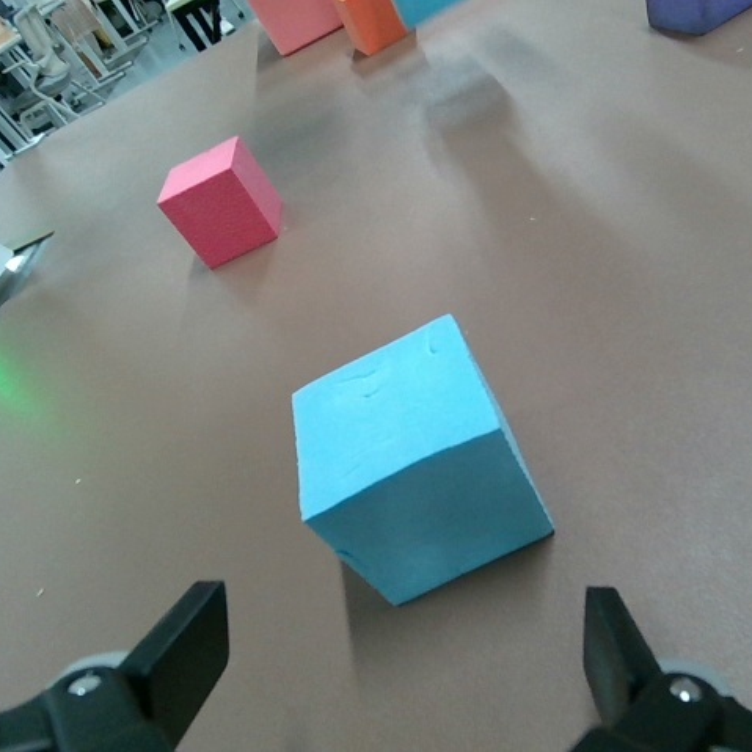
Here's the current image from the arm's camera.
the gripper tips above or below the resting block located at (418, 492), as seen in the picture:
Below.
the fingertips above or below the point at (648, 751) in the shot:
Above.
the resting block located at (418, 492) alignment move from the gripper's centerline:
Right by 0.001m, up by 0.024m.
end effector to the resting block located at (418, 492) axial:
0.017m.
